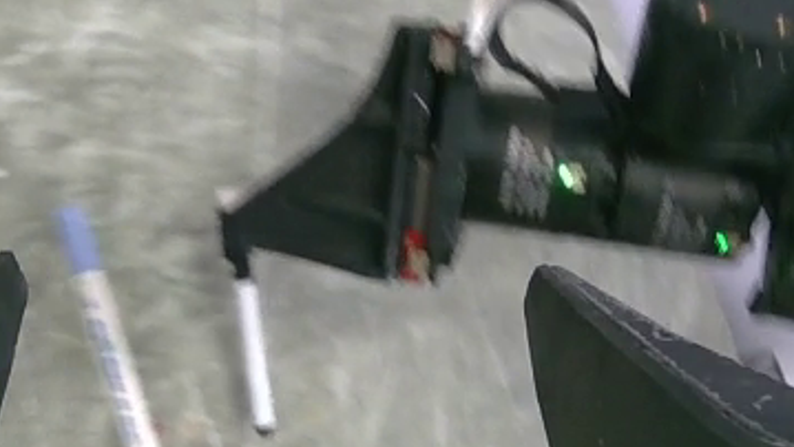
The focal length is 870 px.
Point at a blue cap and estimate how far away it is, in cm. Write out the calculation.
Location: (78, 237)
Edge pixels: (71, 206), (87, 270)
Size in pixels = √((87 - 71)² + (270 - 206)²) = 66 px
Physical size ≈ 2.9 cm
Depth = focal length × physical size / size in pixels = 870 × 2.9 / 66 = 38.2 cm
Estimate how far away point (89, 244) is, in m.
0.378
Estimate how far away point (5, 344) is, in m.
0.140
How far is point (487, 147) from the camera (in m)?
0.321
